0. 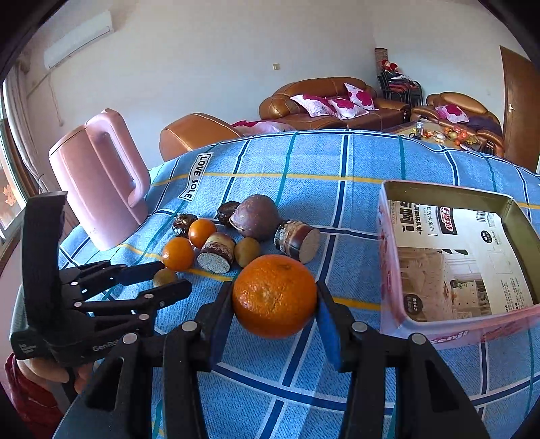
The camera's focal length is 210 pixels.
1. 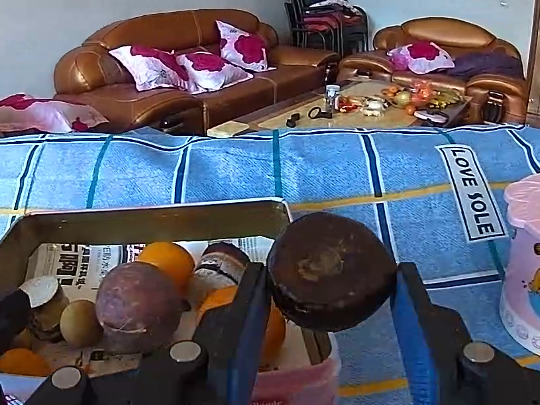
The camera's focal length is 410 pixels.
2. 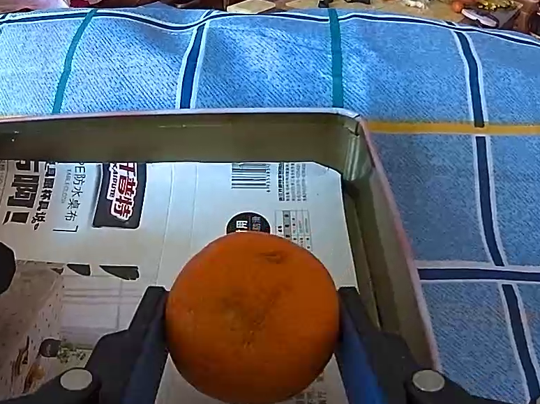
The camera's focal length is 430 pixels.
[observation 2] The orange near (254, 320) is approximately 0.044 meters in width.
